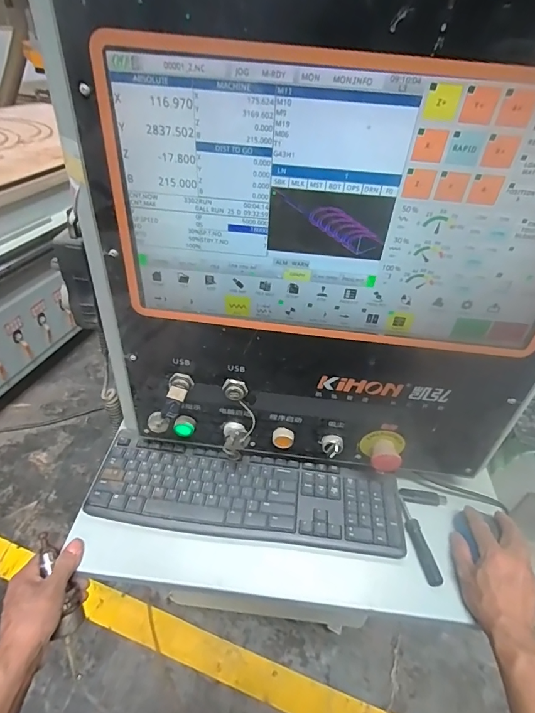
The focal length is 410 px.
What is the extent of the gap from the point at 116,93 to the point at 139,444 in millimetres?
473

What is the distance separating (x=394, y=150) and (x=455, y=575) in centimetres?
51.3

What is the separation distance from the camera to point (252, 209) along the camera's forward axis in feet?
1.276

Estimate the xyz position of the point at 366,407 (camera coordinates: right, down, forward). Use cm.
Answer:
(18.0, 9.3, 73.7)

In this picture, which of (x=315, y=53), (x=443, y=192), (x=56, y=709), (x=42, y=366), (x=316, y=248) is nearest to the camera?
(x=315, y=53)

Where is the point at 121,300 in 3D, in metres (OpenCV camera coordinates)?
(-0.164, -0.063, 0.455)

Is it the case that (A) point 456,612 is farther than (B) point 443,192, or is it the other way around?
(A) point 456,612

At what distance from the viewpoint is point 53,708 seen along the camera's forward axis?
1187 mm

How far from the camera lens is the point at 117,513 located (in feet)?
1.826

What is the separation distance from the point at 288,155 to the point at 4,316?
1.861 metres

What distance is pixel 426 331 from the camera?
45.8 cm

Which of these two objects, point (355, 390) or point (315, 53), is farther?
point (355, 390)

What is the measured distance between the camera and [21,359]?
1.930 meters

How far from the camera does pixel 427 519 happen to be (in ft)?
1.924

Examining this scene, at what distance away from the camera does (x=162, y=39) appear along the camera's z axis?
0.305 metres

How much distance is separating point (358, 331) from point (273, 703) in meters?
1.304

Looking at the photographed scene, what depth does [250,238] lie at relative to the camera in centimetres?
40.8

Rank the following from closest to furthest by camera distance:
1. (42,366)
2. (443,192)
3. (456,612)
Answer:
(443,192) < (456,612) < (42,366)

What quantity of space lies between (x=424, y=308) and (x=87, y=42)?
0.383 metres

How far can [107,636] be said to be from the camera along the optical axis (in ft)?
4.342

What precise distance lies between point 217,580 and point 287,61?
572 mm

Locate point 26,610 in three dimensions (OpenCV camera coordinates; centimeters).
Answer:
(-26.5, 27.9, 44.5)

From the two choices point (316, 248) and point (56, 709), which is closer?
point (316, 248)
